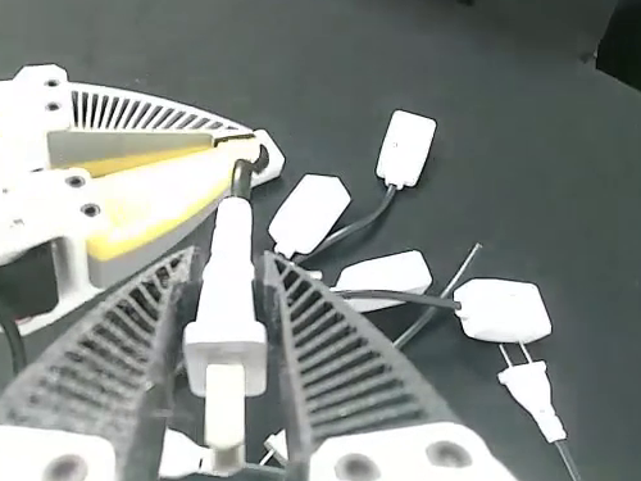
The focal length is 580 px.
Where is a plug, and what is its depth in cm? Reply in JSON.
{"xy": [410, 134], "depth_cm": 38.8}
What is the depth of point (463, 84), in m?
0.431
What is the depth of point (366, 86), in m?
0.426
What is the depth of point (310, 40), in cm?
45.0
